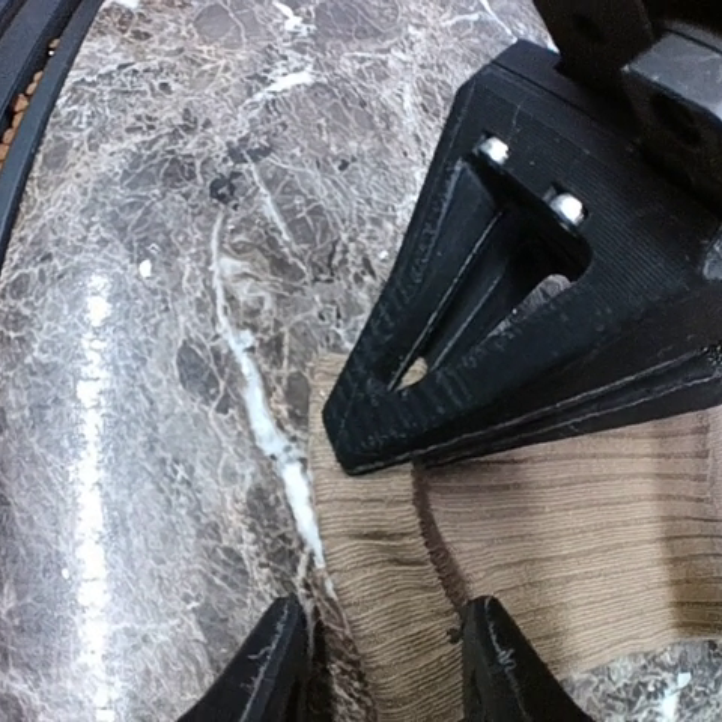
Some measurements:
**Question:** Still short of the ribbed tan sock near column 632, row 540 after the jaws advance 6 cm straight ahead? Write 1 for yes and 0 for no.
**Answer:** 0

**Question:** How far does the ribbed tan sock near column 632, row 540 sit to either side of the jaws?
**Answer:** right: 6.6 cm

